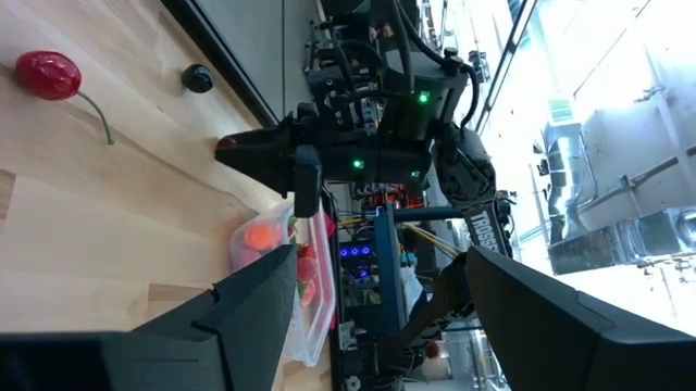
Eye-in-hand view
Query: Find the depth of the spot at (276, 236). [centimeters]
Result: 36cm.
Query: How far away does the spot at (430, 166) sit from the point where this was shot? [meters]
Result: The camera is 0.35m from the spot at (430, 166).
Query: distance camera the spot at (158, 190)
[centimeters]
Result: It's roughly 26cm from the lens.
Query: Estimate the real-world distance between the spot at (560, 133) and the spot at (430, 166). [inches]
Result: About 161in, straight-line.
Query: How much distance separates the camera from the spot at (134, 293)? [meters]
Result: 0.23m, roughly.
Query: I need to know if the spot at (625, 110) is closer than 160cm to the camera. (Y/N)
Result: N.
